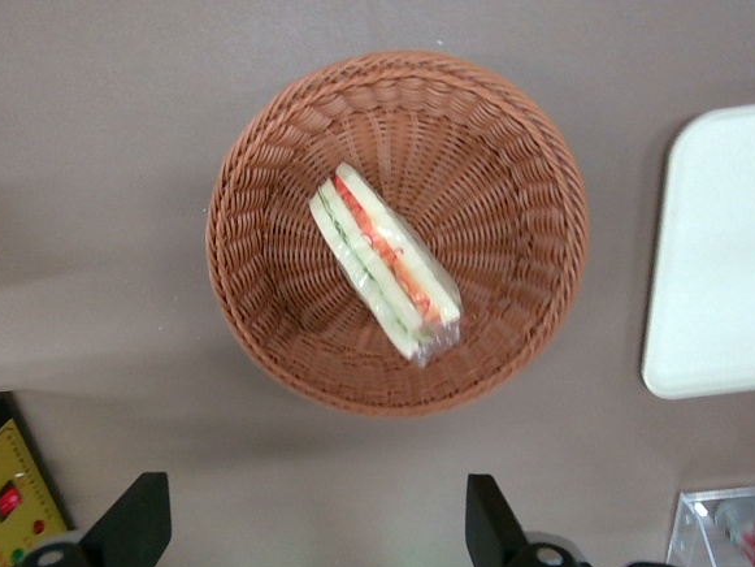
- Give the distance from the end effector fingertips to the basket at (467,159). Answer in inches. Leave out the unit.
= 12
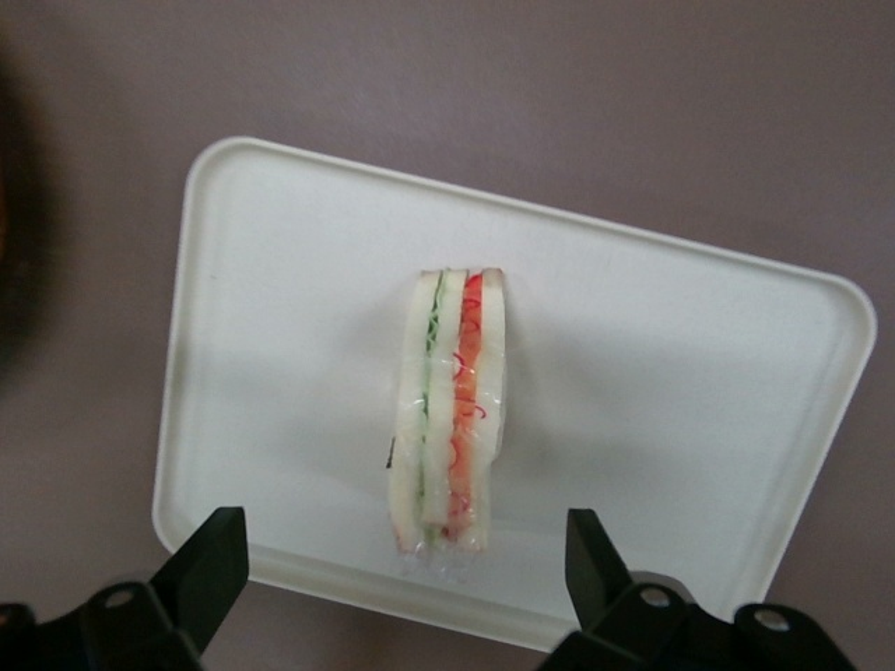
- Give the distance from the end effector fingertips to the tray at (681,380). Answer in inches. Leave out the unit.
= 8
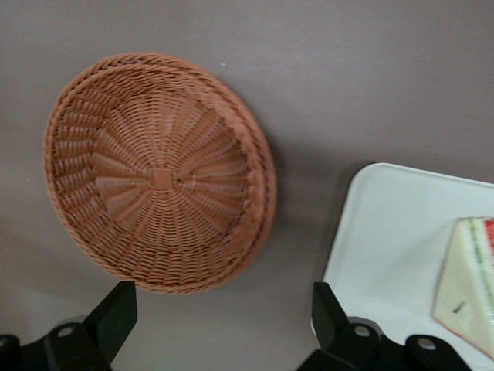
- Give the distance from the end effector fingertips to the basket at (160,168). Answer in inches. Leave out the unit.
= 10
